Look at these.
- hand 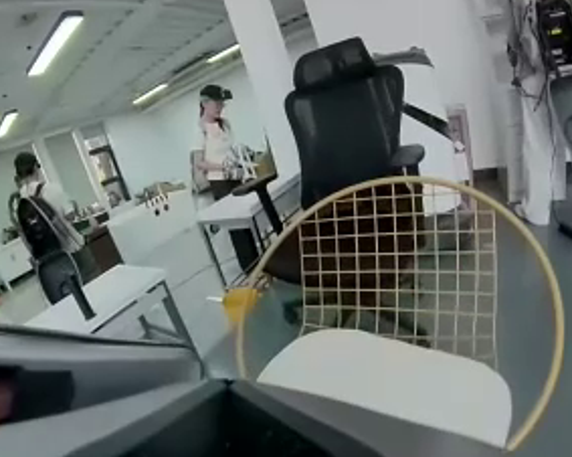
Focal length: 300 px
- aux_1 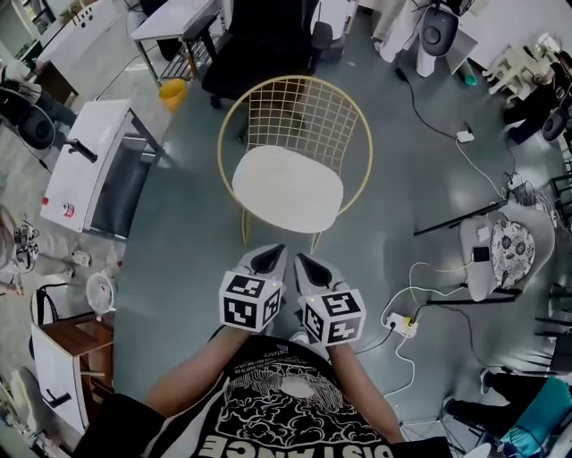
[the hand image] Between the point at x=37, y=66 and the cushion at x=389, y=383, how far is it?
My estimate is 3.76 m.
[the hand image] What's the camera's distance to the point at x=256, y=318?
It's 1.58 m away.
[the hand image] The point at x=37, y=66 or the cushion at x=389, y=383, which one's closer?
Pretty sure it's the cushion at x=389, y=383.
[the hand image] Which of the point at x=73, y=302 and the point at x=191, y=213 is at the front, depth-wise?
The point at x=73, y=302 is closer to the camera.
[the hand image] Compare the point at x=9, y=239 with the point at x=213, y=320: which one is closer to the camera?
The point at x=213, y=320 sits closer.
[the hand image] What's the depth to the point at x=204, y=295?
About 2.49 m from the camera.
